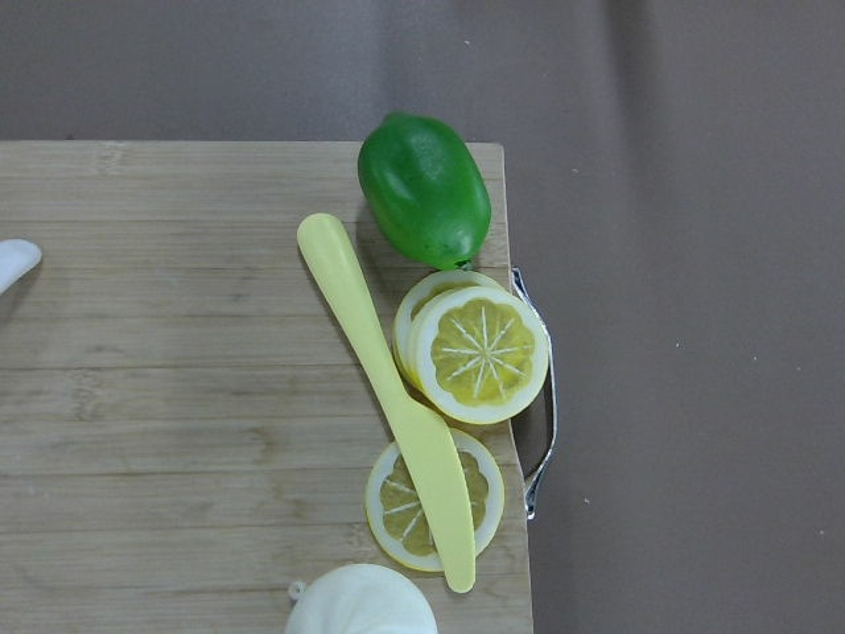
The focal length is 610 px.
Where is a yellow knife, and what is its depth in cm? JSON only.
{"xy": [420, 432], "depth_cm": 26.1}
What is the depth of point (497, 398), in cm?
25.9
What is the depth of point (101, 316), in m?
0.273
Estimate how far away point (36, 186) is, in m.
0.283
